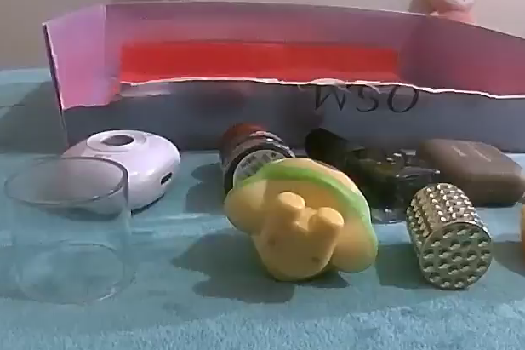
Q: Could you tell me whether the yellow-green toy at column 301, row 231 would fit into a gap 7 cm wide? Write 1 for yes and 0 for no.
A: 1
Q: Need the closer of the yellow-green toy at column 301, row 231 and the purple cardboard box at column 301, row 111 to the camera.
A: The yellow-green toy.
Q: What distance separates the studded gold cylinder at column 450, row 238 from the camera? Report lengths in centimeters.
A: Around 14.6 cm.
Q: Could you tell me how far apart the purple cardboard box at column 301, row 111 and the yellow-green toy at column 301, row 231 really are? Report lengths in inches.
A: Just about 4.9 in.
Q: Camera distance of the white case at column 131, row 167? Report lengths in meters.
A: The depth is 0.192 m.
